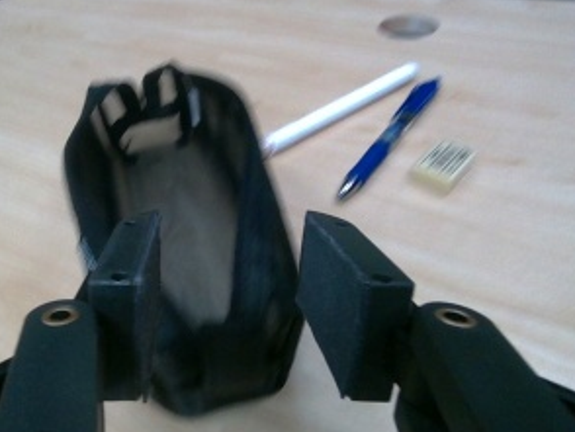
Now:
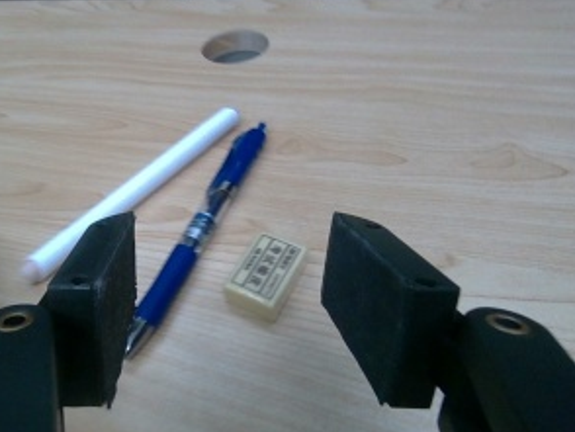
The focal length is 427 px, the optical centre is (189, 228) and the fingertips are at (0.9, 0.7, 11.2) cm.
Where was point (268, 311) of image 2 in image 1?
[444, 186]
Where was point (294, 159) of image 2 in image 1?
[460, 106]
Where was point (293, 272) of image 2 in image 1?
[463, 167]
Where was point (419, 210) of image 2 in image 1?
[566, 146]
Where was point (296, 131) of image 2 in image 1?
[462, 88]
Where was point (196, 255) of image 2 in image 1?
[389, 151]
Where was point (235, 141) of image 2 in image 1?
[414, 88]
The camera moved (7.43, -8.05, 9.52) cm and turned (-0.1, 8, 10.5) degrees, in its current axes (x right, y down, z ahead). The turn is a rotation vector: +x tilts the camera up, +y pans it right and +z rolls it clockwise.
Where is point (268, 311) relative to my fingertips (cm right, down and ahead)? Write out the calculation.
Match in image 1: (444, 186)
Lens distortion: small
With the camera's turn undone = (444, 186) rotated by (0.1, -8, -10.5) degrees = (358, 151)
Parallax in y = 151 − 311 = -160 px
Pixels from centre = 151 − 228 = -77 px
Depth = (focal length × move down − pixels from centre × move ahead) / parallax = (427 × (-8.05) − (-77) × 9.52) / (-160) = (-3437.35 − (-733.04)) / (-160) = -2704.31 / (-160) = 16.9 cm
Right of the camera = (x − centre x) × depth / focal length = (268 − 189) × 16.9 / 427 = 3.1 cm
Down from the camera = (y − centre y) × depth / focal length = (311 − 228) × 16.9 / 427 = 3.3 cm
From the fingertips = (right, down, depth) − fingertips = (3.1, 3.3, 16.9) − (0.9, 0.7, 11.2) = (2.2, 2.6, 5.7) cm
Between the fingers? no
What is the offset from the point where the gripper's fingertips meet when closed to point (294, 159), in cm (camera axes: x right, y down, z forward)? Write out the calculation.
Match in image 1: (460, 106)
Lens distortion: small
With the camera's turn undone = (460, 106) rotated by (0.1, -8, -10.5) degrees = (359, 75)
Parallax in y = 75 − 159 = -84 px
Pixels from centre = 75 − 228 = -153 px
Depth = (focal length × move down − pixels from centre × move ahead) / parallax = (427 × (-8.05) − (-153) × 9.52) / (-84) = (-3437.35 − (-1456.56)) / (-84) = -1980.79 / (-84) = 23.6 cm
Right of the camera = (x − centre x) × depth / focal length = (294 − 189) × 23.6 / 427 = 5.8 cm
Down from the camera = (y − centre y) × depth / focal length = (159 − 228) × 23.6 / 427 = -3.8 cm
From the fingertips = (right, down, depth) − fingertips = (5.8, -3.8, 23.6) − (0.9, 0.7, 11.2) = (4.9, -4.5, 12.4) cm
Between the fingers? no
